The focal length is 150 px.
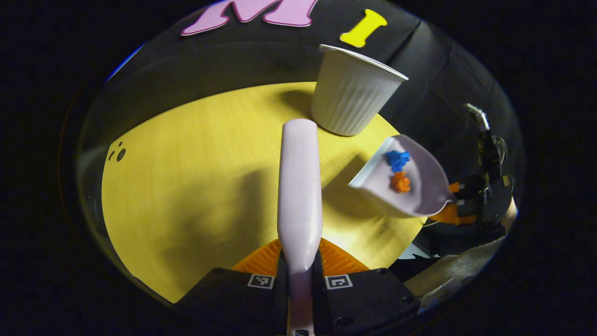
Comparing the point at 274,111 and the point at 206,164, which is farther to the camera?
the point at 274,111

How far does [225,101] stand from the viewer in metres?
0.380

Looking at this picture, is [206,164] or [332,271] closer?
[332,271]

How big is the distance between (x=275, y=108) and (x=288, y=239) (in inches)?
16.18

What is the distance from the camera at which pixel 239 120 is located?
349 millimetres

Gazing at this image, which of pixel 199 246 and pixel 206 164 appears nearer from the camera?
pixel 199 246

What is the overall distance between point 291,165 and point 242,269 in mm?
102

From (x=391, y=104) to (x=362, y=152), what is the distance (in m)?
0.434

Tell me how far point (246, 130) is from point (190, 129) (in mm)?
160

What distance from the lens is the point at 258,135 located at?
337 mm

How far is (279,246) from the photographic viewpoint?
114 millimetres

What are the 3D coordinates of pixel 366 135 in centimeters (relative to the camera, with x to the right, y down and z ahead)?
(21.4, -12.6, 42.5)

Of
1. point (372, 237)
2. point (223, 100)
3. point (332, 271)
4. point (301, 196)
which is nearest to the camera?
point (332, 271)

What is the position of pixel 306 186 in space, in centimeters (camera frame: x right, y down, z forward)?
(0.6, 1.4, 11.6)

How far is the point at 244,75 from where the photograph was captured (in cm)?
34.8

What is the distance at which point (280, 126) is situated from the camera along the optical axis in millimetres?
368

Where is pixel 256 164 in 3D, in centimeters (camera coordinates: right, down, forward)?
(-8.6, -1.5, 29.7)

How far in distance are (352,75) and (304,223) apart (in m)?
0.292

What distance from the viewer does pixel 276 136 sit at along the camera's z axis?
1.140ft

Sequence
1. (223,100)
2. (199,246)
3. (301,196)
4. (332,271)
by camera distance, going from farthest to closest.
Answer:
(223,100)
(199,246)
(301,196)
(332,271)

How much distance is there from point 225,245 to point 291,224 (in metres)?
0.183

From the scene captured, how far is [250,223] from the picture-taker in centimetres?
23.4

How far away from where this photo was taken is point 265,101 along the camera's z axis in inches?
16.32
